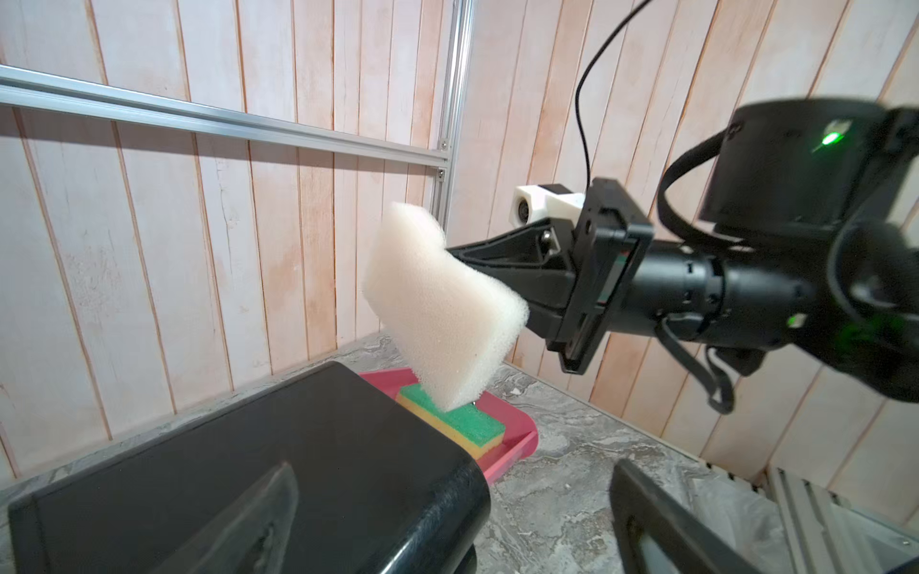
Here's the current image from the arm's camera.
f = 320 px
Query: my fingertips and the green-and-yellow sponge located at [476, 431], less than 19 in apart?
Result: Yes
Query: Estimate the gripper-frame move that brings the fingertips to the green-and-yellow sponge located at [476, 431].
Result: Right by 1.0 in; down by 7.0 in; forward by 6.7 in
